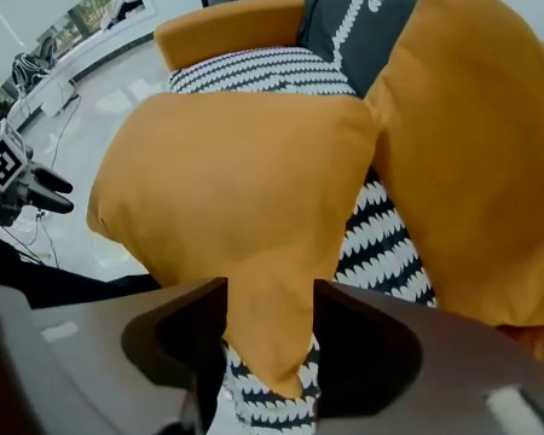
The point at (424, 224) is how far from the point at (254, 76) in mm?
Answer:
545 mm
Find the depth of the point at (154, 86). I need it in mm.
Answer:
1115 mm
Camera-to-point at (108, 257) range in mm?
Answer:
844 mm
Of the point at (440, 162) and the point at (254, 76), which sits deeper in the scene?
Answer:
the point at (254, 76)
Which of the point at (434, 268) or the point at (235, 32) is the shorter distance from the camera?
Answer:
the point at (434, 268)
How far away from the viewer does the point at (424, 224) sit in mm?
Answer:
258 mm
